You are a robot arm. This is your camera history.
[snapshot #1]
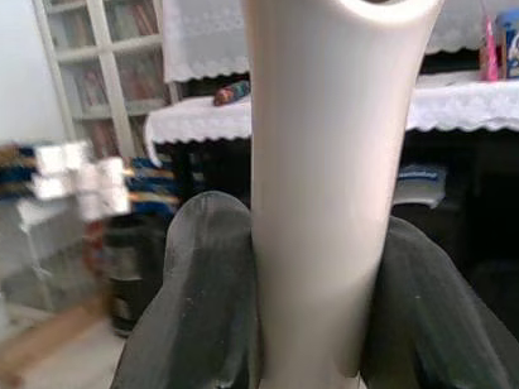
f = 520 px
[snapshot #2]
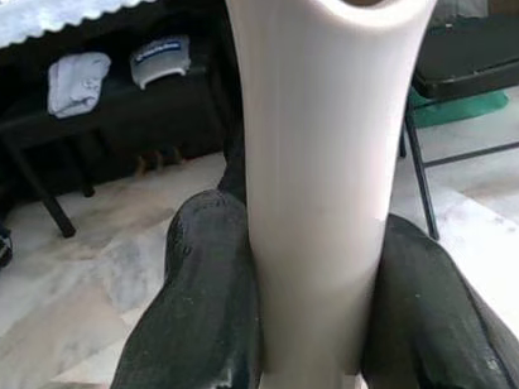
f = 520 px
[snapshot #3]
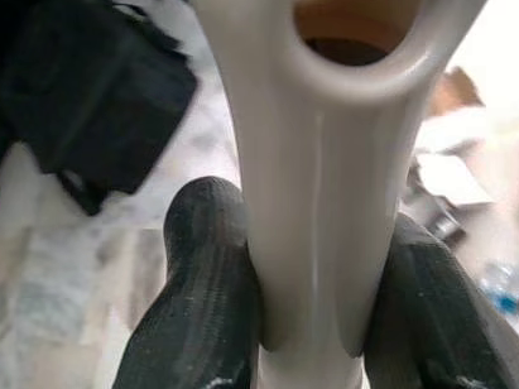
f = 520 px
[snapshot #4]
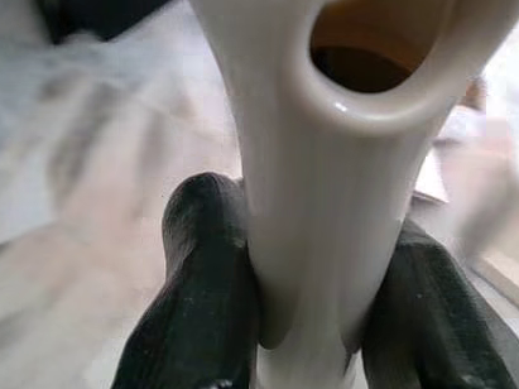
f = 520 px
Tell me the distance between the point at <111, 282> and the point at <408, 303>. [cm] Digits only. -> 89.6
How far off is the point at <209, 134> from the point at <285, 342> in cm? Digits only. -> 88.1
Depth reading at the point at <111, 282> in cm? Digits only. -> 90.8
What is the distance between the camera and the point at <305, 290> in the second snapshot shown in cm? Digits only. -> 7.4
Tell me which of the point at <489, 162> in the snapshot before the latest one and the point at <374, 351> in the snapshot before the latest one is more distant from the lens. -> point at <489, 162> in the snapshot before the latest one
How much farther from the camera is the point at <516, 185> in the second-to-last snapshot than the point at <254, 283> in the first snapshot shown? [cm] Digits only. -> 66.4
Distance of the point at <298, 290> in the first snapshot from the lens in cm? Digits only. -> 7.6
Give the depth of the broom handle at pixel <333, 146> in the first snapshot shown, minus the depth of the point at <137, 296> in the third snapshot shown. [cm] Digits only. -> -106.1
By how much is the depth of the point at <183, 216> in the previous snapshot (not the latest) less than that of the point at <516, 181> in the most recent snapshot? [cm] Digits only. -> 67.7
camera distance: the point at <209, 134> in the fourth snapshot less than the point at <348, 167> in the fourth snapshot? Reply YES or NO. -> NO
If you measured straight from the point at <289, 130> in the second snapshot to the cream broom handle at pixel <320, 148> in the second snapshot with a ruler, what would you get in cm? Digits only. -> 0.4
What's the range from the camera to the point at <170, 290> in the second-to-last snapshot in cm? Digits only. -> 7.0
